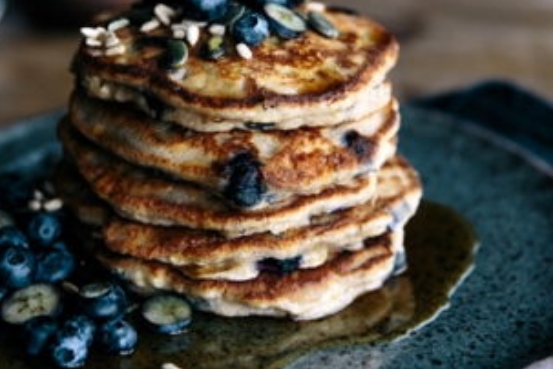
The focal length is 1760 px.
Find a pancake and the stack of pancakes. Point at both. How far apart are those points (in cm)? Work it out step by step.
Pancake: at (267, 245), depth ≈ 55.7 cm
Stack of pancakes: at (239, 165), depth ≈ 54.9 cm
Gap in the image plane ≈ 2.7 cm
Depth gap = 55.7 - 54.9 = 0.8 cm
Total distance = √(gap in the image plane² + depth gap²) = √(2.7² + 0.8²) = 2.8 cm
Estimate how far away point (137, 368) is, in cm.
53.3
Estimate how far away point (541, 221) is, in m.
0.606
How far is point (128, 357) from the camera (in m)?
0.538
